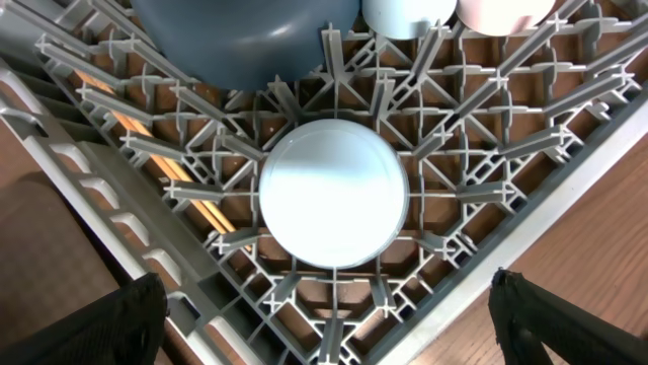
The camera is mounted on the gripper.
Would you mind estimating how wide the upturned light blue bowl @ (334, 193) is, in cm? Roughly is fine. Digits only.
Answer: 10
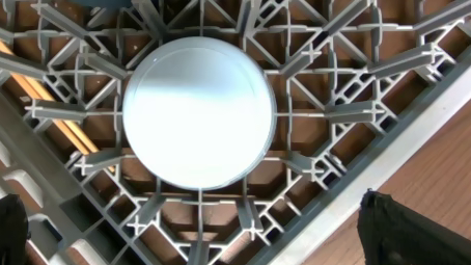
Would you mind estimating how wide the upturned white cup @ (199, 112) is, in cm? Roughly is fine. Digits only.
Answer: 10
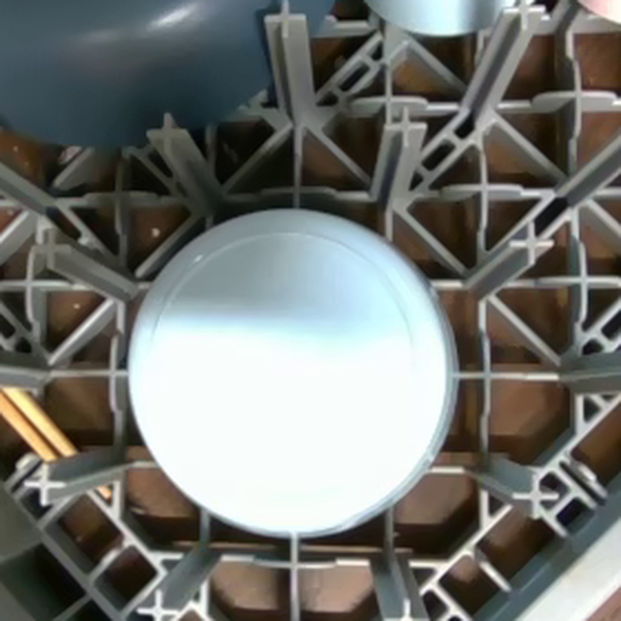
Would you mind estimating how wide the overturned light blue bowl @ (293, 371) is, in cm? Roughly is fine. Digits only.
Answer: 10
